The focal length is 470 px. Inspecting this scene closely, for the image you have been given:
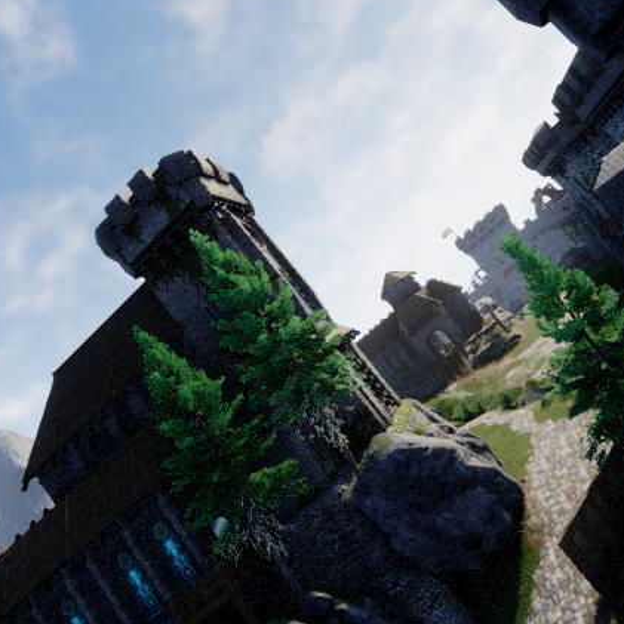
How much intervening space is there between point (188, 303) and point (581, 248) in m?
66.2

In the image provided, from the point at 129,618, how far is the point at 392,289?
48973 mm

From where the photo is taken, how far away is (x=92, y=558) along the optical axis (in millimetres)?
28290

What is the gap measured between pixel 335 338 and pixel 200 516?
9.04 meters

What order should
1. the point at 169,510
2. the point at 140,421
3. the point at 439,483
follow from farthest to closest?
1. the point at 140,421
2. the point at 169,510
3. the point at 439,483

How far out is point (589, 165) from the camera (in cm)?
4141

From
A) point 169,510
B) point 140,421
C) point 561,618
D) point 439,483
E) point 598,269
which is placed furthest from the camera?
point 598,269

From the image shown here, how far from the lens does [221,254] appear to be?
22.2 metres

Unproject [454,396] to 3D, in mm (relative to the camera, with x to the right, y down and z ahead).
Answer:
(12666, 7302, 42113)

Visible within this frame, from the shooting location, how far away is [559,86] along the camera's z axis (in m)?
30.4

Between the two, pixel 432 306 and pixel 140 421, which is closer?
pixel 140 421

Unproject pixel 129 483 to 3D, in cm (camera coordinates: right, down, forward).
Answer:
(-994, 929, 2764)

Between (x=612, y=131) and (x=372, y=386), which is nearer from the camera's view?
(x=372, y=386)

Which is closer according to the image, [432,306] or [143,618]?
[143,618]

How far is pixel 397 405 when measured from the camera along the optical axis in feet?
98.3

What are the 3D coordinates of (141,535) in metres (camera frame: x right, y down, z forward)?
(-9.17, 11.99, 27.53)

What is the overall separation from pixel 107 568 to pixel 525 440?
24140 millimetres

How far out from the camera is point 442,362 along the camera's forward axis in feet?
199

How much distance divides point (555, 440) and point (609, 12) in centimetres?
2014

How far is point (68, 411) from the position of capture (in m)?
33.1

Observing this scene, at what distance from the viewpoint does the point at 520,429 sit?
91.5 feet

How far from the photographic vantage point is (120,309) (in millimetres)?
33903

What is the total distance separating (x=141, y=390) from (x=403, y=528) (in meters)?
18.0
